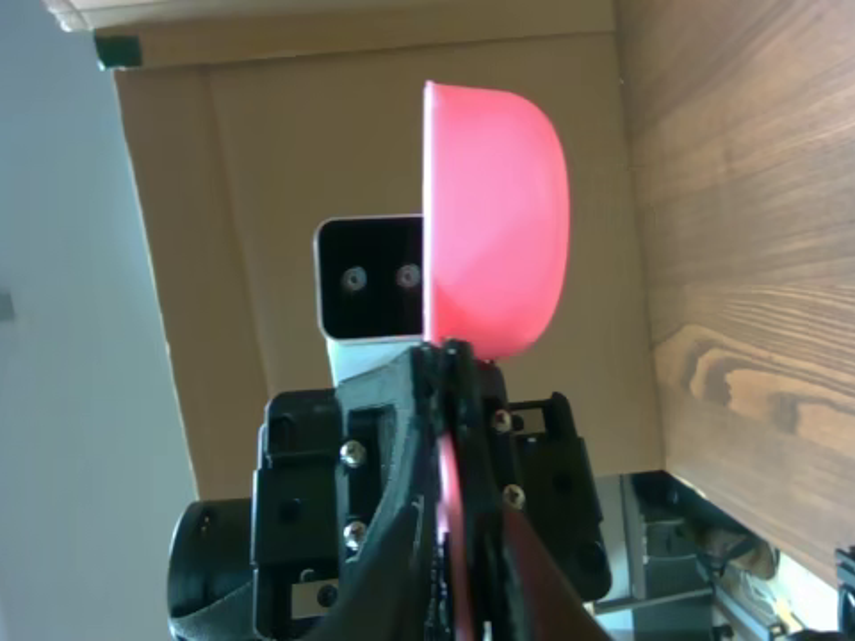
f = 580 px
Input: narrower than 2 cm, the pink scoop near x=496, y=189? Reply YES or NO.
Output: NO
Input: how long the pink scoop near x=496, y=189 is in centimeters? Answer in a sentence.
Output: It's 6.2 cm long.
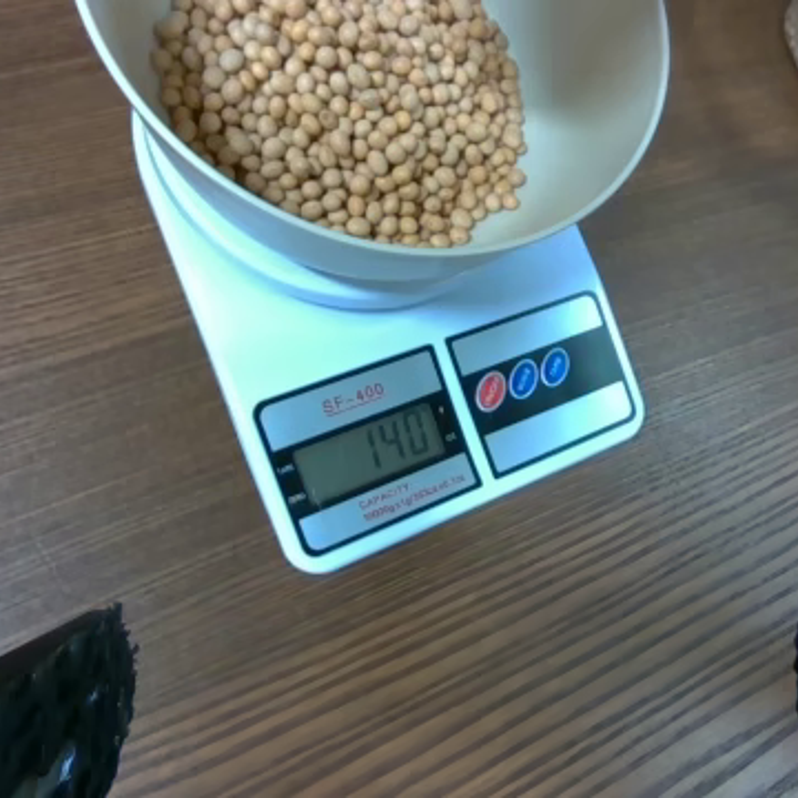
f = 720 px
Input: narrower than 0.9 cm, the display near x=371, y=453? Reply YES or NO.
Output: NO
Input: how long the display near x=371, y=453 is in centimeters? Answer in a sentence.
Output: It's 5.1 cm long.
